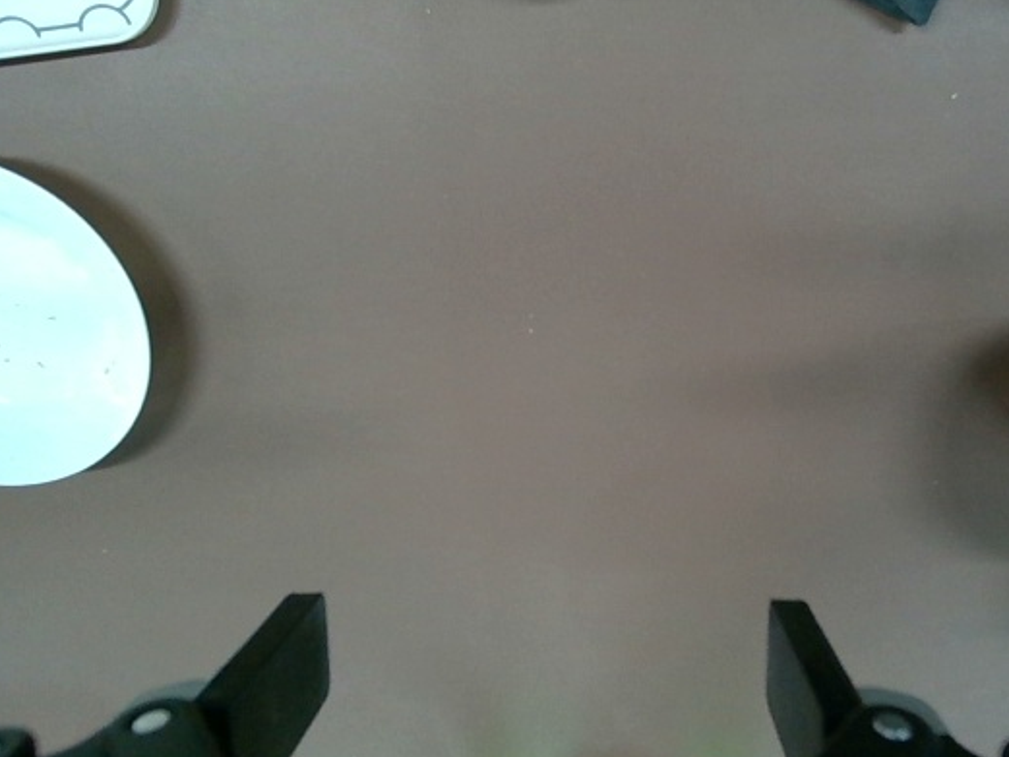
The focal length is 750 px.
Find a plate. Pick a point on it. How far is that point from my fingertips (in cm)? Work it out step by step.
Where the fingertips would meet: pixel (553, 616), depth ~ 16.4 cm
Plate: pixel (62, 322), depth ~ 50.9 cm
Forward = object depth - fingertip depth = 50.9 - 16.4 = 34.5 cm
Right of the fingertips ~ -36.0 cm
Down from the fingertips ~ -7.4 cm
Total distance = sqrt(forward**2 + right**2 + down**2) = sqrt(34.5**2 + (-36.0)**2 + (-7.4)**2) = 50.4 cm
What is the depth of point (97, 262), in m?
0.482
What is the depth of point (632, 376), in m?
0.531
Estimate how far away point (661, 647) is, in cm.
60.5
